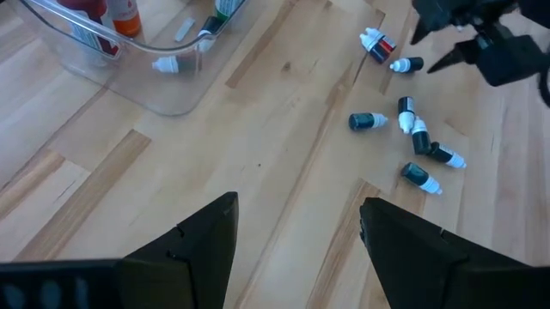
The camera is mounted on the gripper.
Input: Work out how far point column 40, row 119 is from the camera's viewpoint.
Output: Roughly 24.4 centimeters
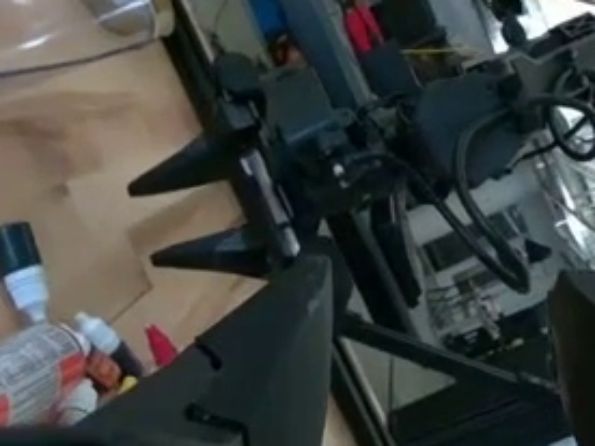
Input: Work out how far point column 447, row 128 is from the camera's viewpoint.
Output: Roughly 38.8 centimeters
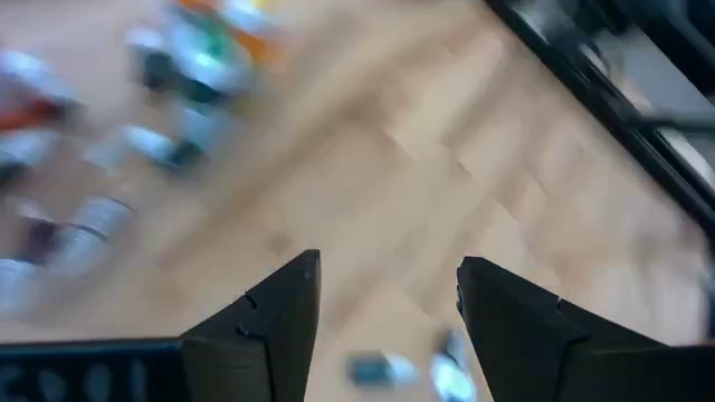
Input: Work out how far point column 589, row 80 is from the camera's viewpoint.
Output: Roughly 54.2 centimeters
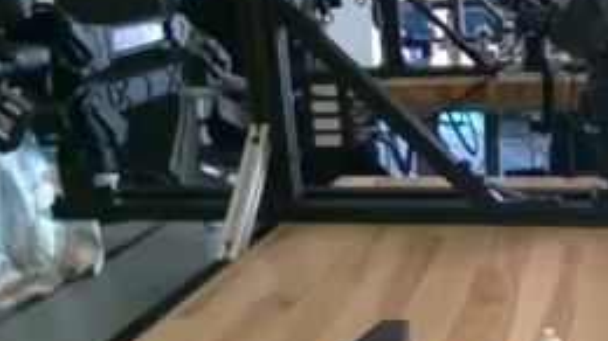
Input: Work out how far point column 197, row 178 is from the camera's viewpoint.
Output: Roughly 93.4 centimeters
